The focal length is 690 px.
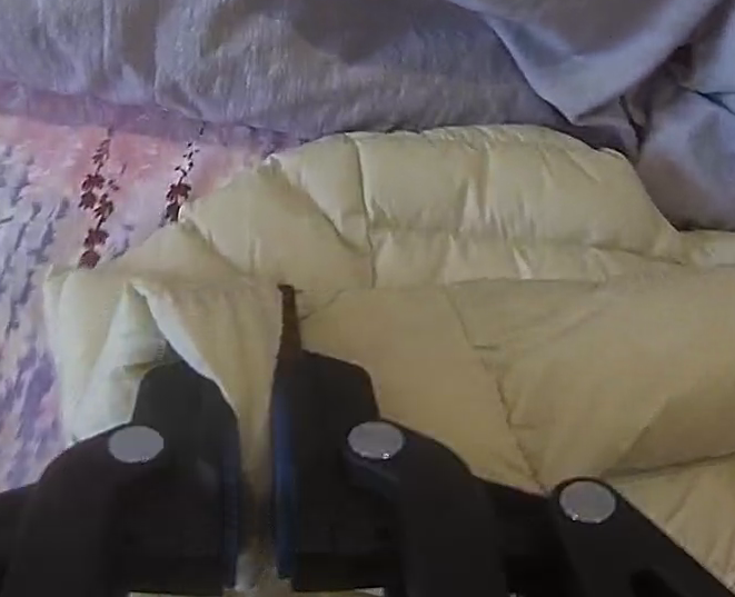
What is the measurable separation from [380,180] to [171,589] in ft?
0.71

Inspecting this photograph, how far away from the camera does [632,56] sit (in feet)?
0.92

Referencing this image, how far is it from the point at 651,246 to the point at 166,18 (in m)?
0.23

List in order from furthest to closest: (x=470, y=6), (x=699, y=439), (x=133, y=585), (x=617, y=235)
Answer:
(x=617, y=235)
(x=470, y=6)
(x=699, y=439)
(x=133, y=585)

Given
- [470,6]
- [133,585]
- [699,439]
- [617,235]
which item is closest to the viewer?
[133,585]

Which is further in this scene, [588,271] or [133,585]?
[588,271]

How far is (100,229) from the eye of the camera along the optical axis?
274 mm

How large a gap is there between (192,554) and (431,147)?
0.763 ft

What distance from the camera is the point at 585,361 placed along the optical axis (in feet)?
0.50

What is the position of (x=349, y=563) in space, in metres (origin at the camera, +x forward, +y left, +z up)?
(0.073, 0.001, -0.030)

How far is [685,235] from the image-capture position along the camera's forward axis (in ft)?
1.05

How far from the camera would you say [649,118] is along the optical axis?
0.33 metres

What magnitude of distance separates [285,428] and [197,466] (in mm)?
12

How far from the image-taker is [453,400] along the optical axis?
144 millimetres

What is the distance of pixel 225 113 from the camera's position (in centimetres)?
28.2

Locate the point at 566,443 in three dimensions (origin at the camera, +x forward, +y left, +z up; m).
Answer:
(0.148, -0.045, -0.034)

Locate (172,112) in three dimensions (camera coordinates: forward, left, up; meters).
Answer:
(0.285, 0.085, 0.081)

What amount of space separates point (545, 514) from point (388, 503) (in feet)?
0.06

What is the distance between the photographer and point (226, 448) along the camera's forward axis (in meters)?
0.08

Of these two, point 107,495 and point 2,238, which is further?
point 2,238

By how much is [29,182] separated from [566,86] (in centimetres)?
24.4

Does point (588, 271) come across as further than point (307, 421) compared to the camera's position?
Yes

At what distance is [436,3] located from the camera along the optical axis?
0.882 ft
